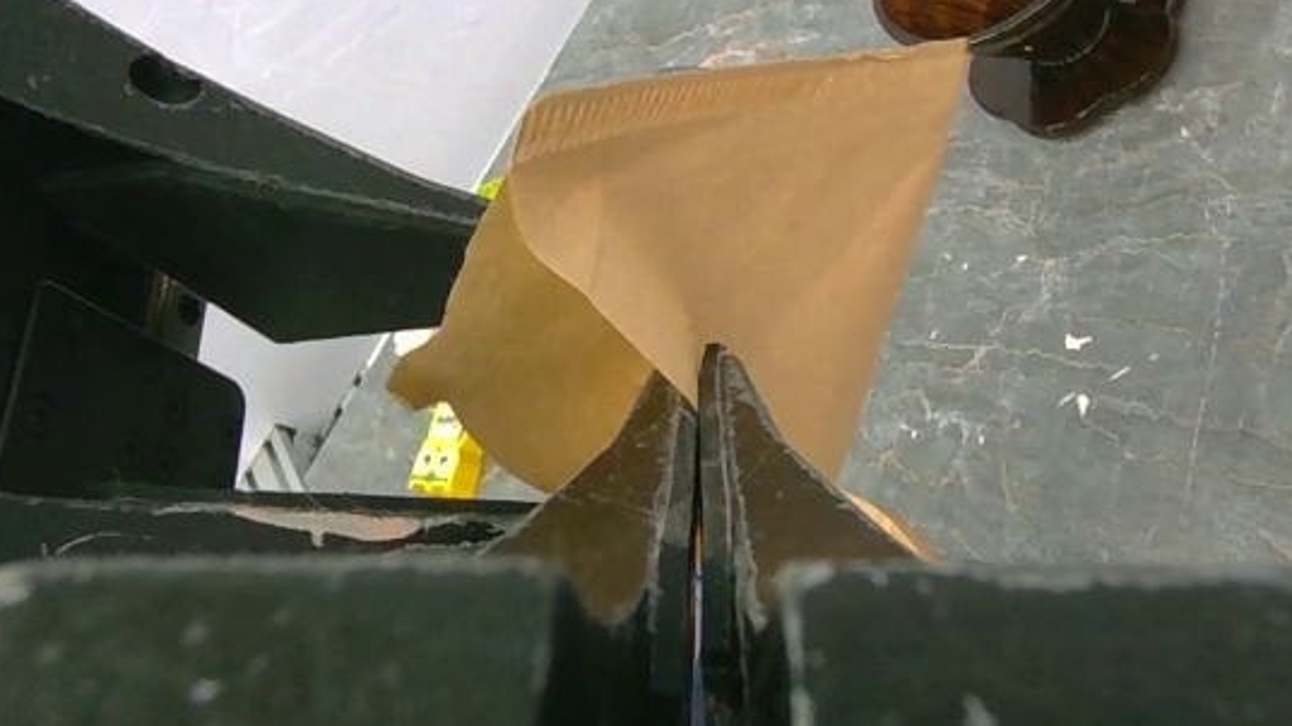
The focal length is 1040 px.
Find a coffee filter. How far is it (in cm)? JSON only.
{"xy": [756, 207], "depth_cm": 14.6}
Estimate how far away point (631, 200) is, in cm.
14.3
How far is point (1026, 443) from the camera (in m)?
0.391
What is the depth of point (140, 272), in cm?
17.4
